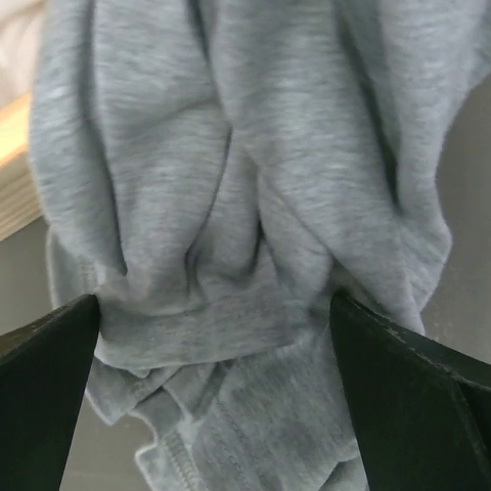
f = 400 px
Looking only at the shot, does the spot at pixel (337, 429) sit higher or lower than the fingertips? lower
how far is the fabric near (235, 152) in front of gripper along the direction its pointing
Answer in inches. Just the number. 0.6
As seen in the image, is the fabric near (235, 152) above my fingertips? yes
